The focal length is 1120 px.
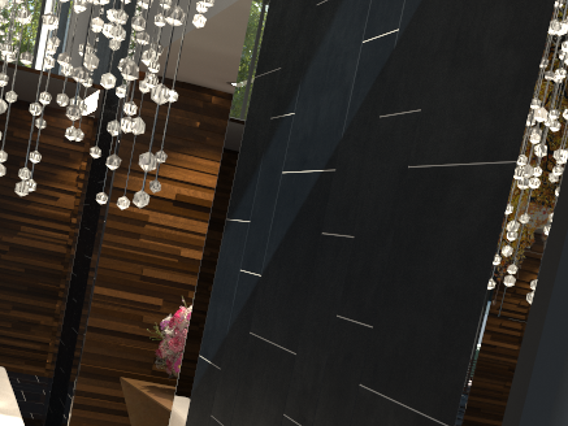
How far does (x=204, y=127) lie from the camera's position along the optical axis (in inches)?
318

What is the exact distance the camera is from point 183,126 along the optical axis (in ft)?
26.5

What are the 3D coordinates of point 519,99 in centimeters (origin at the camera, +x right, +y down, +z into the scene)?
(48, -22, 240)

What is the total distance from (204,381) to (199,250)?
12.3ft

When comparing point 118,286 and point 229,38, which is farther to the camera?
point 118,286

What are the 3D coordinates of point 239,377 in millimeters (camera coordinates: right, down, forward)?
(-155, 575, 3918)

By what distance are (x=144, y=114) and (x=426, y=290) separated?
5588 millimetres

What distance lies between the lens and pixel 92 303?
790 centimetres

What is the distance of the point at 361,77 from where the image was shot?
3365 millimetres

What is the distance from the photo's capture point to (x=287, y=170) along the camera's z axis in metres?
3.88

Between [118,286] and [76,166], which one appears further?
[76,166]

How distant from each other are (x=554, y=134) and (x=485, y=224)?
27 cm

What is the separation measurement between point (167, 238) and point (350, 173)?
485cm

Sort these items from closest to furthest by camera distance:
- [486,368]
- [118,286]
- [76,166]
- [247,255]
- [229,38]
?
[486,368]
[247,255]
[229,38]
[118,286]
[76,166]

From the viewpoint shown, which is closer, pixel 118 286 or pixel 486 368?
pixel 486 368

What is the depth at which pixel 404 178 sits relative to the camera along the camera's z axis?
2.89 m

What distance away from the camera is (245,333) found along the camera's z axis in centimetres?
397

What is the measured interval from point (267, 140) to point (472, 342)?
79.0 inches

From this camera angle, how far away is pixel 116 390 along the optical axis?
7.94 metres

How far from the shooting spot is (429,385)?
8.11 ft

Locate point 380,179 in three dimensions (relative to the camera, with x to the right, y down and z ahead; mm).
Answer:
(253, -80, 3045)

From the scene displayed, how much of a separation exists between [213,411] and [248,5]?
1.94m

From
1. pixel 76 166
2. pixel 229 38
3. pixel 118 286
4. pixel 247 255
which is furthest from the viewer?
pixel 76 166
